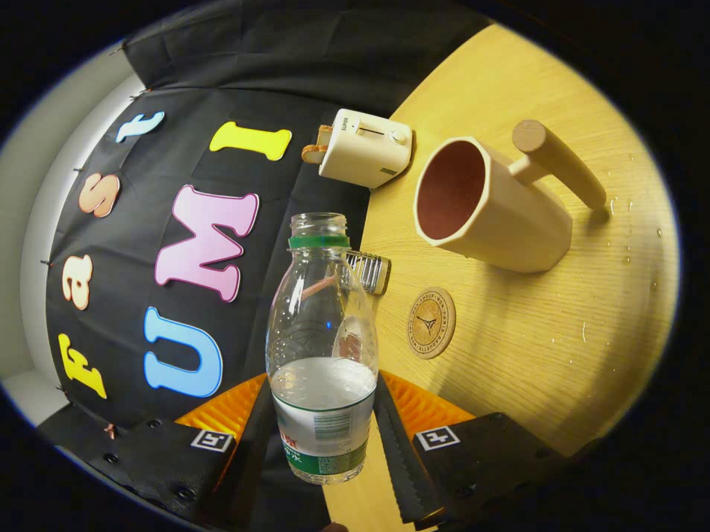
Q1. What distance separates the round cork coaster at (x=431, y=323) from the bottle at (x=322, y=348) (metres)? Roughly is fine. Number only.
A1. 0.21

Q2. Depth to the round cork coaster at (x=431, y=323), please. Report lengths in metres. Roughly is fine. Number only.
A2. 0.27

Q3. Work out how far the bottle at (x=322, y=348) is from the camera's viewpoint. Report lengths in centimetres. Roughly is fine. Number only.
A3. 10

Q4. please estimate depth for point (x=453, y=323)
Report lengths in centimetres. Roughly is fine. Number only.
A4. 24

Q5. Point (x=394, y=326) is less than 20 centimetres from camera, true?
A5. no

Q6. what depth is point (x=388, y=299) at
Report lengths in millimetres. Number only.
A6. 402

